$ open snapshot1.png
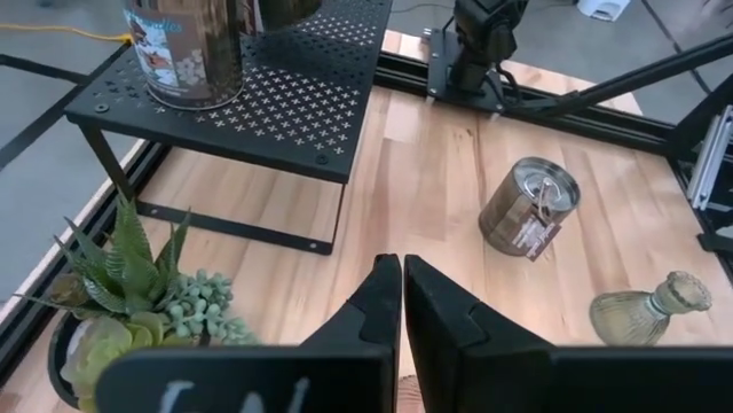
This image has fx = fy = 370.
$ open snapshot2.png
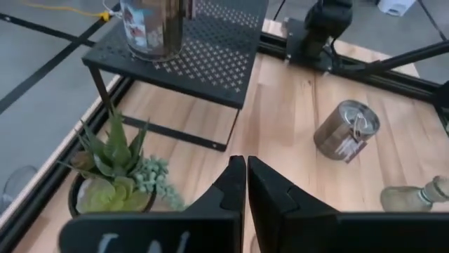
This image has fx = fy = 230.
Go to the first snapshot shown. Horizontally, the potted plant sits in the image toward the left.
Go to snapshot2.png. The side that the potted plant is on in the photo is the left.
